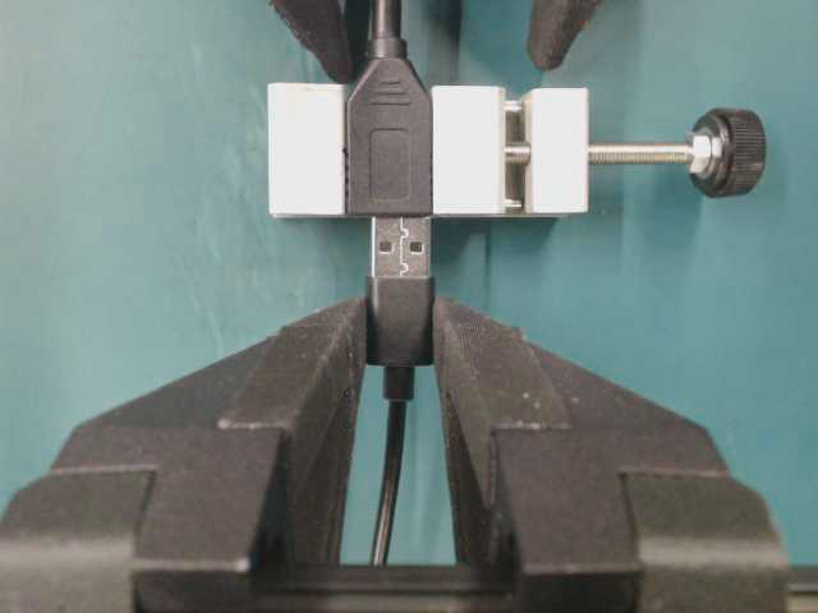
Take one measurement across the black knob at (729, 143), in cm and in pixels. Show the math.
Physical span ≈ 1.7 cm
Edges: (727, 195), (731, 108)
Span in pixels = √((731 - 727)² + (195 - 108)²) = 87 px
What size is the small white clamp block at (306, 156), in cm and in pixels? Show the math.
Physical span ≈ 2.3 cm
Edges: (306, 83), (306, 215)
Span in pixels = 215 - 83 = 132 px
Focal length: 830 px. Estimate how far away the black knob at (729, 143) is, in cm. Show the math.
Depth = focal length · physical span / span in pixels = 830 · 1.7 / 87 = 16.2 cm
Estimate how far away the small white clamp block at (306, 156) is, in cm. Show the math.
Depth = focal length · physical span / span in pixels = 830 · 2.3 / 132 = 14.5 cm
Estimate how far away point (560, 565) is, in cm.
6.6
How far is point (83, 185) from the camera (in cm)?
16.7
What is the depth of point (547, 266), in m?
0.183
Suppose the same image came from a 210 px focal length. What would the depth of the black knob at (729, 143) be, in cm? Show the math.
Depth = focal length · physical span / span in pixels = 210 · 1.7 / 87 = 4.1 cm
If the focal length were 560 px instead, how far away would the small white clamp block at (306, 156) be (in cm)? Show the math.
Depth = focal length · physical span / span in pixels = 560 · 2.3 / 132 = 9.8 cm
